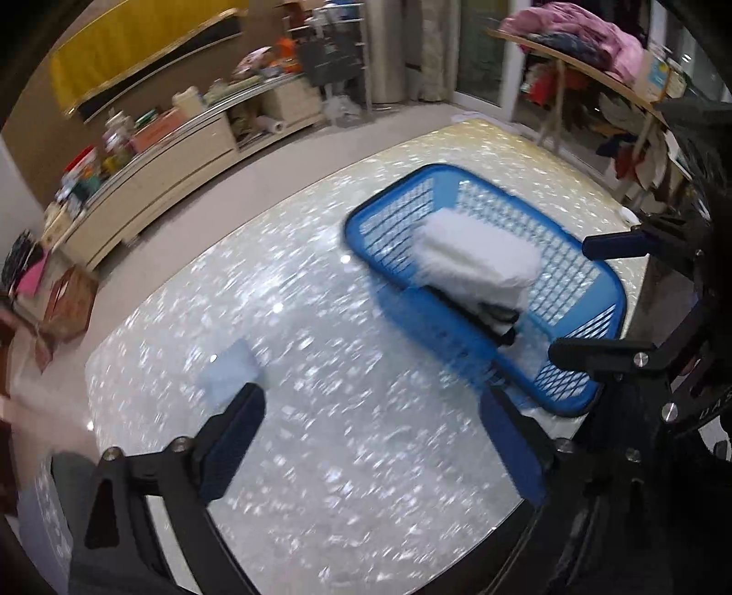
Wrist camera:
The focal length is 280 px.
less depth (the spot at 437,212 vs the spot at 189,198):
the spot at 437,212
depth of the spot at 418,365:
31.9 centimeters
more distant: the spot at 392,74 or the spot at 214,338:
the spot at 392,74
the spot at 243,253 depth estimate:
42.5 centimeters
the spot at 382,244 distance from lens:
31.1 centimeters
